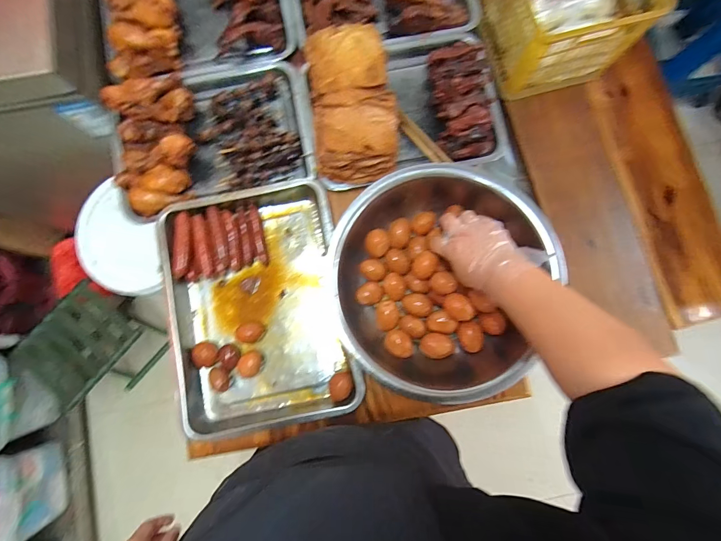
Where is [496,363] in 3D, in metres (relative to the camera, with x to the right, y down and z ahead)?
(0.226, 0.155, 0.569)

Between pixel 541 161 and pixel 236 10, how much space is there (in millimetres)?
795

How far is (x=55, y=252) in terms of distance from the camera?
116.4 centimetres

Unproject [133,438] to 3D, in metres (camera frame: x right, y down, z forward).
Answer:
(-0.863, 0.642, 1.303)

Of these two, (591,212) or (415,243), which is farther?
(591,212)

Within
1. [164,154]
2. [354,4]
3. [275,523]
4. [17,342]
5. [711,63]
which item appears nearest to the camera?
[275,523]

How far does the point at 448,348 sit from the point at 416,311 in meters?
0.079

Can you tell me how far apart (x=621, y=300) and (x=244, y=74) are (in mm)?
1068

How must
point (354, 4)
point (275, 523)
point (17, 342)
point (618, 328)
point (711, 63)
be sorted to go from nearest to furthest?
point (275, 523)
point (618, 328)
point (354, 4)
point (17, 342)
point (711, 63)

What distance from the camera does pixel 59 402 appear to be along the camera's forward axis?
1.144 meters

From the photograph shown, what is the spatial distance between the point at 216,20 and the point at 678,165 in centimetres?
117.1

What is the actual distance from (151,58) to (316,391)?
0.682 m

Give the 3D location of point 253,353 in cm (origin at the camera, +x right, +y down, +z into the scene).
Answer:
(-18.1, 14.1, 57.7)

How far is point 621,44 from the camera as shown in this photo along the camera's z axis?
852 millimetres

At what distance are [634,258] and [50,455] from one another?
1.834 metres

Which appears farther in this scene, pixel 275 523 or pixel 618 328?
pixel 618 328

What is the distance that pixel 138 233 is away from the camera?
0.875m

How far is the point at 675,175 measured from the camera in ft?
2.991

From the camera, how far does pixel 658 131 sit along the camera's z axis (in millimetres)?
924

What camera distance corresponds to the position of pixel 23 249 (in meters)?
1.083

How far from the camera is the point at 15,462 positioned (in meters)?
0.990

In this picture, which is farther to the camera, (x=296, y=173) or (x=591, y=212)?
(x=591, y=212)

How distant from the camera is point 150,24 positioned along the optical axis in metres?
0.604
